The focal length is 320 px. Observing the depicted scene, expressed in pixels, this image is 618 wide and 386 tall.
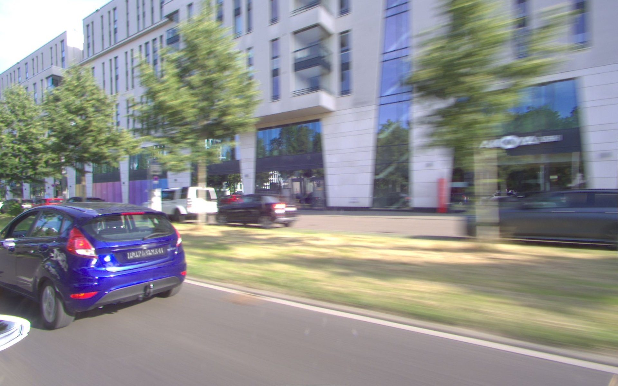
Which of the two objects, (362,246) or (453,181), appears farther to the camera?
(453,181)

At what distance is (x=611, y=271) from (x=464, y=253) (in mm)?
2415

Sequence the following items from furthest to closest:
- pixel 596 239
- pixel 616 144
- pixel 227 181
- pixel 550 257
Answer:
pixel 227 181 > pixel 616 144 > pixel 596 239 > pixel 550 257

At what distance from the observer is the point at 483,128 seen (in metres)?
6.82

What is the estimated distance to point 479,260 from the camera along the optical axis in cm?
666

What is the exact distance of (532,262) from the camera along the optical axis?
6.27 meters

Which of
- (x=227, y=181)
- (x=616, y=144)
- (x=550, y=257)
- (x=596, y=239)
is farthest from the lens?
(x=227, y=181)

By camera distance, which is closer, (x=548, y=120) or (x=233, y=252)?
(x=233, y=252)

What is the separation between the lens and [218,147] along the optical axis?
12658 mm

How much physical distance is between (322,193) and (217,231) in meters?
13.8

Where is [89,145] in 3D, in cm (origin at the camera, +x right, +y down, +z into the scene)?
(-1158, -269, 1668)

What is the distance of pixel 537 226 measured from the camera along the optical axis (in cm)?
828

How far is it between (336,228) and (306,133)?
43.3 ft

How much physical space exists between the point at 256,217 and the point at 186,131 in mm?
4360

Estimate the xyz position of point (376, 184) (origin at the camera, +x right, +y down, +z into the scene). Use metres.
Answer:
(5.25, -1.11, 24.91)

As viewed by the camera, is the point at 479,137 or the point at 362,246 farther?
the point at 362,246

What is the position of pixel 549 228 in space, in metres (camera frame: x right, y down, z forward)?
(6.19, 0.74, 8.13)

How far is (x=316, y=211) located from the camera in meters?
23.7

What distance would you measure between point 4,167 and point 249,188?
17383 mm

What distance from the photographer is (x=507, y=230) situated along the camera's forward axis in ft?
28.5

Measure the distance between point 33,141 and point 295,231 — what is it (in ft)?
73.4

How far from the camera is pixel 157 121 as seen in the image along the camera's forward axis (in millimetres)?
11775

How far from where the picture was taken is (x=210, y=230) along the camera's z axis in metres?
12.2
